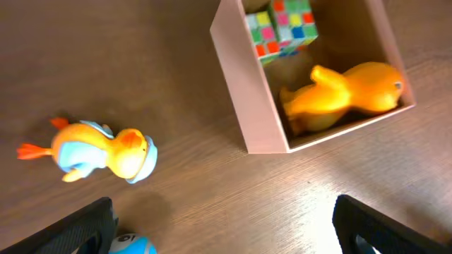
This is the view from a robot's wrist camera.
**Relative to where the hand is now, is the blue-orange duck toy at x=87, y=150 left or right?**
left

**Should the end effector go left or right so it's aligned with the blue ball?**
left

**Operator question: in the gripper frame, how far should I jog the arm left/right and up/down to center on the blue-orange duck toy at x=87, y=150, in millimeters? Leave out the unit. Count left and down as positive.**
136, 46

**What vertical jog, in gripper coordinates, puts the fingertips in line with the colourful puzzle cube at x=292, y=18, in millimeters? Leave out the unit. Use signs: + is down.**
-69

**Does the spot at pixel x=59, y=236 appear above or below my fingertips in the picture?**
below

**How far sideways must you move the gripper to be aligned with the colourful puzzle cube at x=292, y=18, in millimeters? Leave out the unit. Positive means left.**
-85

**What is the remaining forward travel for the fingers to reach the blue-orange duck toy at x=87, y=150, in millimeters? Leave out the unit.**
119

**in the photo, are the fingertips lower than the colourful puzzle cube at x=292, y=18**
yes

